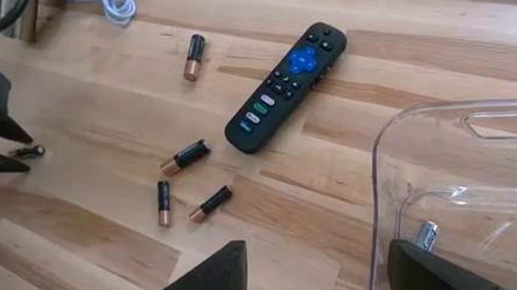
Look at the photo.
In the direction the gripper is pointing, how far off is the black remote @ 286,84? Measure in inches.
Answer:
10.1in forward.
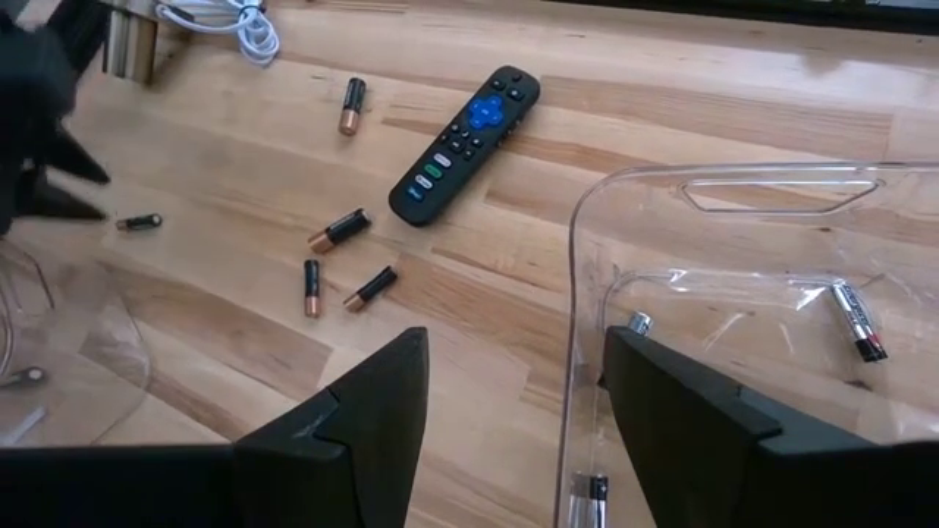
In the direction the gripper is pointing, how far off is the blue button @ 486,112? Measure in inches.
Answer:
10.5in forward.
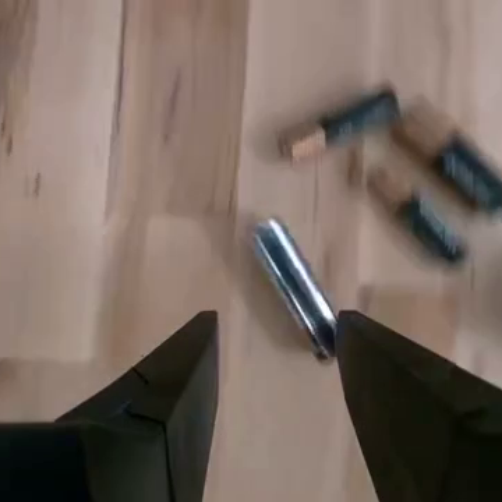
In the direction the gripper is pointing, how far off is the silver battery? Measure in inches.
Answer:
1.7in forward.
